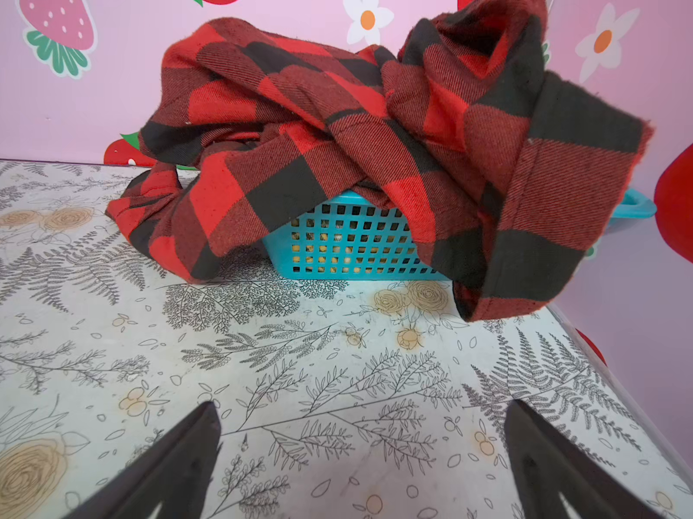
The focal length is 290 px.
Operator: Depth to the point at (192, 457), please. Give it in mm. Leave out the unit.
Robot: 84
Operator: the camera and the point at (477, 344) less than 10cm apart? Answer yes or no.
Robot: no
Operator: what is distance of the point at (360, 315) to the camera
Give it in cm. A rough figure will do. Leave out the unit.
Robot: 25
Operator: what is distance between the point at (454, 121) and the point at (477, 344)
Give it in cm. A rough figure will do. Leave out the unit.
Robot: 18
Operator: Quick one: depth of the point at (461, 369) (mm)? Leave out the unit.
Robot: 223
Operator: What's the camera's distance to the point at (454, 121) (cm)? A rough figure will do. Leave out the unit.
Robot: 13
